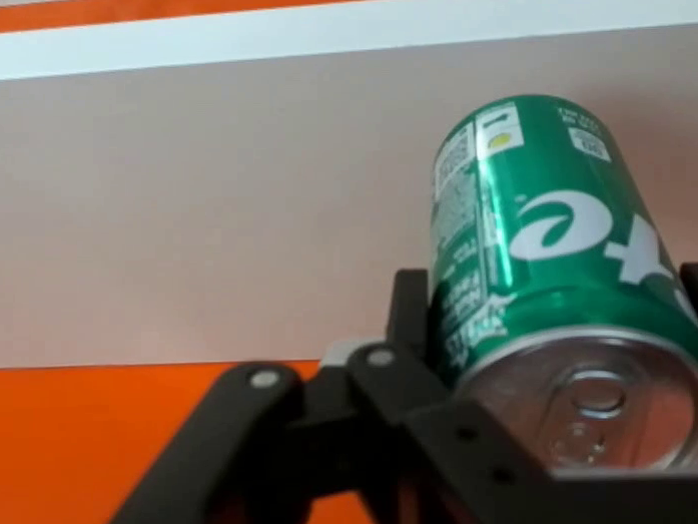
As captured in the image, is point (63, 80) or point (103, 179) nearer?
point (63, 80)

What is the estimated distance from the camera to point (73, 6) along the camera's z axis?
0.691 meters

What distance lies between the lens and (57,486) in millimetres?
379

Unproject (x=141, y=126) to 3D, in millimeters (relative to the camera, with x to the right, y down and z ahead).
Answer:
(-71, -47, 260)

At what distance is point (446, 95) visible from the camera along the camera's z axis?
0.234 metres

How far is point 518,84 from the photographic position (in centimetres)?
22.6

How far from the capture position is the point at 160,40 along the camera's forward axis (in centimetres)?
24.5

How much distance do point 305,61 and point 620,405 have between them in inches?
5.71

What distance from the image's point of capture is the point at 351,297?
33.4cm

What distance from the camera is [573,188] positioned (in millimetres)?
154

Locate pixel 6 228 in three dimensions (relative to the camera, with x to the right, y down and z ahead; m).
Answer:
(-0.140, -0.014, 0.318)

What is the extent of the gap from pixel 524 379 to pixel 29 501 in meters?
0.322

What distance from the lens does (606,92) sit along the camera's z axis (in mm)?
225

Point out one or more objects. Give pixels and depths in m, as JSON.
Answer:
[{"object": "can", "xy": [549, 226], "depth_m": 0.144}]

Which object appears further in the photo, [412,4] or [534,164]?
[412,4]

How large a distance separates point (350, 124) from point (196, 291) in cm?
13.1

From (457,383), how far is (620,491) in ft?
0.152
